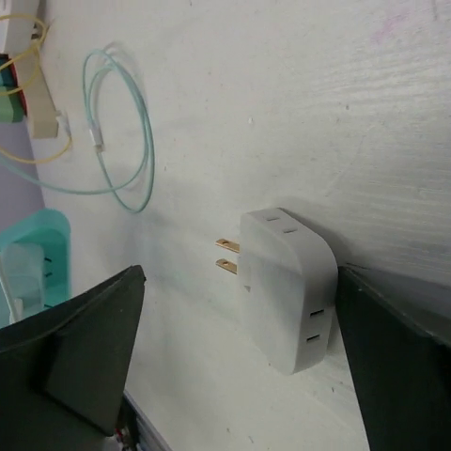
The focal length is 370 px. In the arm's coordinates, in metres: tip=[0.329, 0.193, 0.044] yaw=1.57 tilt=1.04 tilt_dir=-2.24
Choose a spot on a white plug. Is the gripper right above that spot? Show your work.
White plug: pixel (287, 270)
Spot straight below the gripper: (264, 267)
Error right in the image: about 0.015 m
Error up in the image: about 0.005 m
Image right, in the arm's axes = (cos(yaw), sin(yaw)) = (cos(1.57), sin(1.57)) = (0.001, 1.000)
Image up, in the arm's axes = (-sin(yaw), cos(yaw)) = (-1.000, 0.001)
Move = error right * image right + error up * image up = 0.015 * (0.001, 1.000) + 0.005 * (-1.000, 0.001) = (-0.005, 0.015) m
Goal = tip + move = (0.329, 0.193) + (-0.005, 0.015) = (0.324, 0.208) m
Length of the move = sqrt((-0.005)^2 + 0.015^2) = 0.016 m
Lined up (within 0.02 m)? 0.016 < 0.02, so yes
